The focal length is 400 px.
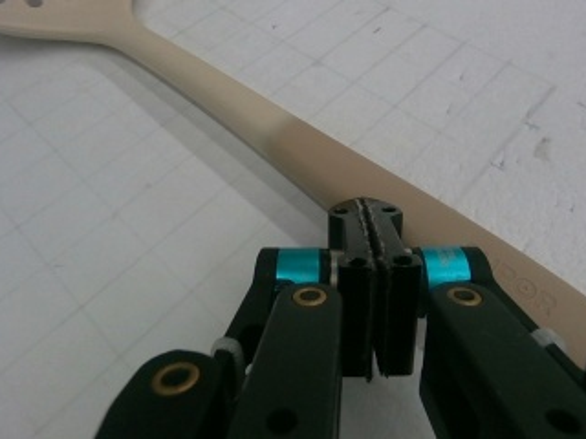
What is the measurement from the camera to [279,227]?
12.1 cm

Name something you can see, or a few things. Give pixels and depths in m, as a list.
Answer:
- beige plastic slotted spoon (528, 278): 0.087 m

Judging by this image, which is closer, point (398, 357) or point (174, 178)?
point (398, 357)

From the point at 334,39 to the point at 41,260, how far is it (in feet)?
0.436

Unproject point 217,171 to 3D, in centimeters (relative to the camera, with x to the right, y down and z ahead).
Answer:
(-2.5, -1.6, 13.4)

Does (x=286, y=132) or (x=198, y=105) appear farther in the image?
(x=198, y=105)

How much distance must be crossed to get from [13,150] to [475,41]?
0.180 m

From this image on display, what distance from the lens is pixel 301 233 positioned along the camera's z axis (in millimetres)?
118

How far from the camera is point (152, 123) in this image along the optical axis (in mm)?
147

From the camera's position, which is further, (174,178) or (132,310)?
(174,178)

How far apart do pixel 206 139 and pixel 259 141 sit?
0.84 inches

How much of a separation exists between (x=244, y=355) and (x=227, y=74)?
12.1 centimetres

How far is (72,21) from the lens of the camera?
0.570 ft

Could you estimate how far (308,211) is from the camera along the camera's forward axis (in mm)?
120

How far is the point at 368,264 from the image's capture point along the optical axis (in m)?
0.073

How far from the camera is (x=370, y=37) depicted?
16.2 cm

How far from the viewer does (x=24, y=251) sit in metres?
0.125

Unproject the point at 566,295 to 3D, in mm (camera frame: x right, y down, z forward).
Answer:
(61, 17, 84)
